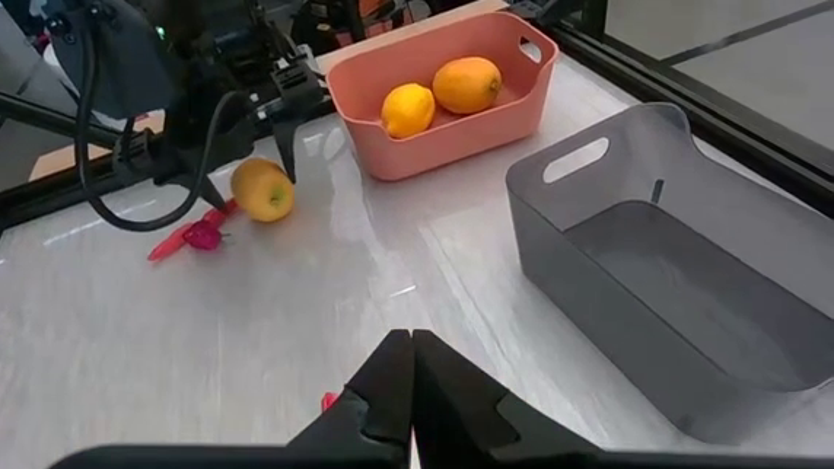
Gripper-to-orange-brown plastic bin near column 441, row 101 alignment offset, please.
A. left by 0.066 m / up by 0.042 m
B. right by 0.066 m / up by 0.042 m
C. left by 0.066 m / down by 0.042 m
D. right by 0.066 m / down by 0.042 m
B
Is the dark grey bin near column 672, row 262 less than 0.1 m away from the gripper tips or not?
A. Yes
B. No
B
For this image, determine the depth of the orange-brown plastic bin near column 441, row 101.
A. 0.506 m
B. 0.253 m
C. 0.126 m
D. 1.015 m
A
